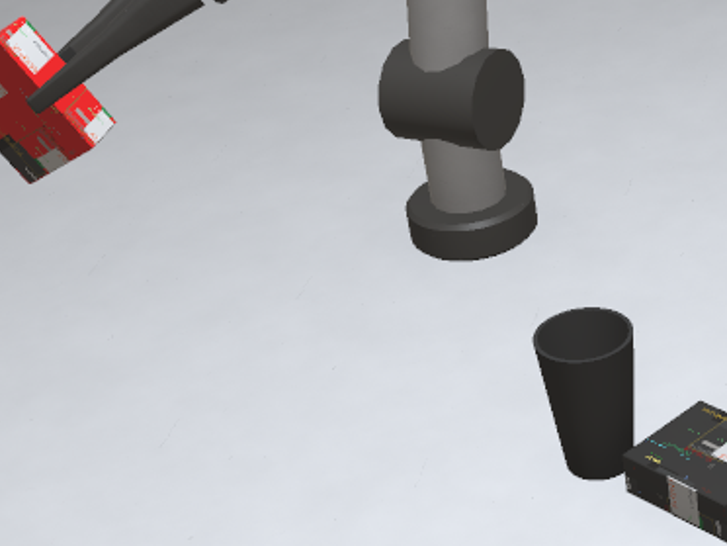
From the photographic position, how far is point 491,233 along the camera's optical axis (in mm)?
1524

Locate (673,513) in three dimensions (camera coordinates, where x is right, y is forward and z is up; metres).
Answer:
(0.201, 1.205, -0.156)

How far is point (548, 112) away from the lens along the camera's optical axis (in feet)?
5.761

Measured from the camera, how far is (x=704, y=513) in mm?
1178

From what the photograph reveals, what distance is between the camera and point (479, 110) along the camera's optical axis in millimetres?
1473

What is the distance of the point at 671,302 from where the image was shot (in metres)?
1.430

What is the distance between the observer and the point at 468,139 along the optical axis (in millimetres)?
1485

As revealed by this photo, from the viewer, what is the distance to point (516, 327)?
1.438 meters

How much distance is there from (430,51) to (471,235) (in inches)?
6.12

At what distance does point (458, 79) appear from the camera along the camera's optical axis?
147.0 centimetres

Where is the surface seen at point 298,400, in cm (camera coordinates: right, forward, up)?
(-4.9, 140.5, -9.5)
